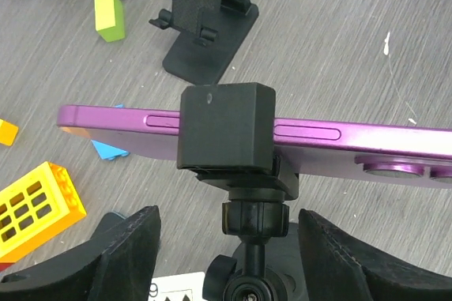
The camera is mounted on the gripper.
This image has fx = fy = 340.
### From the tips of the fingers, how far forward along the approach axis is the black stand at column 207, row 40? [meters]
~0.233 meters

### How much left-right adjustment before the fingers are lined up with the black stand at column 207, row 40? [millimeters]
22 millimeters left

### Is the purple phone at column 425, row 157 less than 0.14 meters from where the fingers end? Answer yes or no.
yes

